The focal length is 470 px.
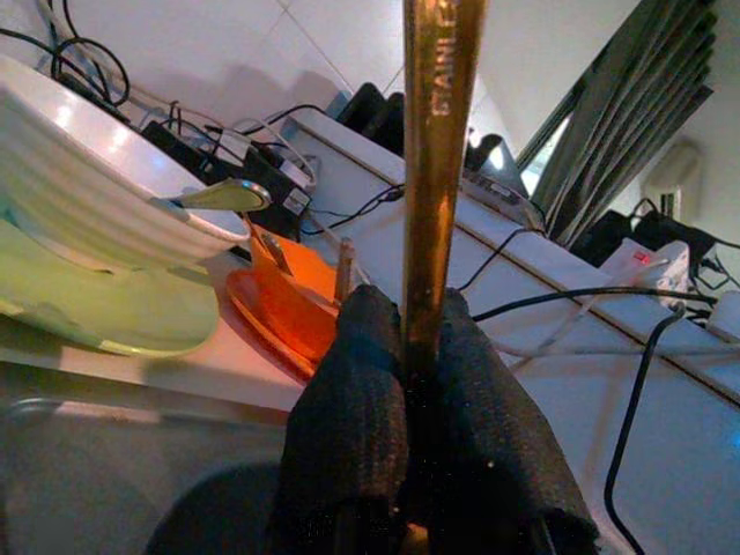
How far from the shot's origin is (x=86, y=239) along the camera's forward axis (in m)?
0.23

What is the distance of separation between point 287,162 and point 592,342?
0.49m

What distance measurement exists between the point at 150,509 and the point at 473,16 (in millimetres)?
177

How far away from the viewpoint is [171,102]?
2.311 feet

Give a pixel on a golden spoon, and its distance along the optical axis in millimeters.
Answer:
(436, 175), 59 millimeters

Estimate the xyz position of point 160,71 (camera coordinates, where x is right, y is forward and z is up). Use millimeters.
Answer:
(-323, 711, 311)

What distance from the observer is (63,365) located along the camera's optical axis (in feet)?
0.60

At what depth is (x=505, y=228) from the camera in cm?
55.0

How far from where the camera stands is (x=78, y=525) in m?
0.14

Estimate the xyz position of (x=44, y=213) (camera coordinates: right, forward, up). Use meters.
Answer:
(-0.153, 0.218, 0.028)

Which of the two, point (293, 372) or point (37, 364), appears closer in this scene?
point (37, 364)

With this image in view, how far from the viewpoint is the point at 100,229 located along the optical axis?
220 mm

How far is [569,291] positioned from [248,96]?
63.6 centimetres

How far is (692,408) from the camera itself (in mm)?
409

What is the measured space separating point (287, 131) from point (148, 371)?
28.44 inches

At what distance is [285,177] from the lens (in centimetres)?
70.1

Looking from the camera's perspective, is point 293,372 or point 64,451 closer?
point 64,451

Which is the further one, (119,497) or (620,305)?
(620,305)
